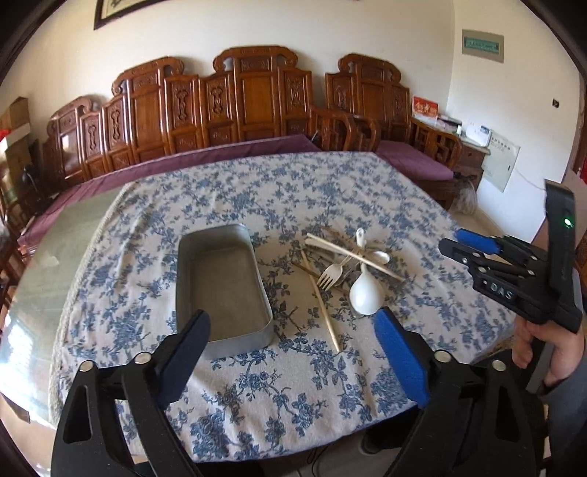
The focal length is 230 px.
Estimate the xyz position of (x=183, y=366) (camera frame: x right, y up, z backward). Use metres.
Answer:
(-0.048, -0.051, -0.081)

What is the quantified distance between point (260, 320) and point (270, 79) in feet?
4.573

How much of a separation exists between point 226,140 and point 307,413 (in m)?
1.404

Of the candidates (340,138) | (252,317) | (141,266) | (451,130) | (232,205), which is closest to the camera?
(252,317)

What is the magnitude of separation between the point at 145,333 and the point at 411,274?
0.466 metres

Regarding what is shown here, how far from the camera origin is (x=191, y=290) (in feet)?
1.114

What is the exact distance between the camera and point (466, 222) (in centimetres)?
138.2

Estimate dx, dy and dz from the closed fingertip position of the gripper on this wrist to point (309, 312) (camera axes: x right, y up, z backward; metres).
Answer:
(0.025, -0.058, -0.191)

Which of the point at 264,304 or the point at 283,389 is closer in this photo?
the point at 283,389

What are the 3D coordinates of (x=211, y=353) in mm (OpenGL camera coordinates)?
(-101, -128, -246)

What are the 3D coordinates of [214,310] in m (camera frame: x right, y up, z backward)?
(-0.119, -0.092, -0.318)

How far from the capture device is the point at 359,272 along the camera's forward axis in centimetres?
37.9

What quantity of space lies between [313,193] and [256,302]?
13.65 inches

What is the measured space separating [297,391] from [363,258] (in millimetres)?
244

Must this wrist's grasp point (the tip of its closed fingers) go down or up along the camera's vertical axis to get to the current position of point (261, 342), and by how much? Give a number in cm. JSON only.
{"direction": "down", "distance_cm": 8.1}

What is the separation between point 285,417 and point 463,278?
417mm

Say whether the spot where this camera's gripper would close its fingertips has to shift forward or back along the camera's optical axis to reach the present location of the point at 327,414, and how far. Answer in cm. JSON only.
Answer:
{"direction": "forward", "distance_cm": 8.3}

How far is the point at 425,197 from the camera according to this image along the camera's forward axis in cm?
59.5

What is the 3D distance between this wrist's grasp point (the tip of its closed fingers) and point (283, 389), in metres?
0.175

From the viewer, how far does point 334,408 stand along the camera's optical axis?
22.0cm

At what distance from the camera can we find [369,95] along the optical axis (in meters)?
1.255

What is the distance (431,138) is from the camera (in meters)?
1.214

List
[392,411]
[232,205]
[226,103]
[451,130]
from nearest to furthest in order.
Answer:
1. [392,411]
2. [232,205]
3. [226,103]
4. [451,130]

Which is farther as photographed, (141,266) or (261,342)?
(141,266)

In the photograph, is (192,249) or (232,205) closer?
(192,249)

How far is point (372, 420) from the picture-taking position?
204mm

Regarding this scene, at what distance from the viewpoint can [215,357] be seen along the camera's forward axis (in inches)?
10.16
